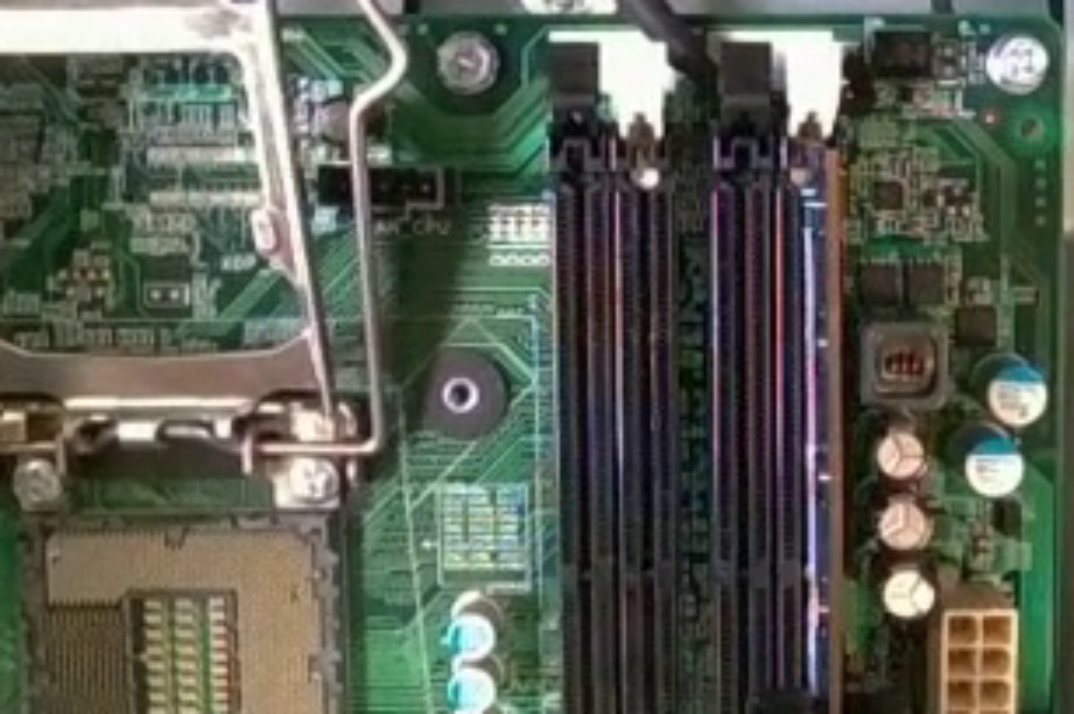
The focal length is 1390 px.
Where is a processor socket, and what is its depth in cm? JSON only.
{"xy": [180, 659], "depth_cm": 18.5}
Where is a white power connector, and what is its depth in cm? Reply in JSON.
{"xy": [977, 677], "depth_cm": 17.8}
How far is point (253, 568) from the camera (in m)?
0.183
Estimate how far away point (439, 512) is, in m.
0.185
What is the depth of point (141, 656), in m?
0.185
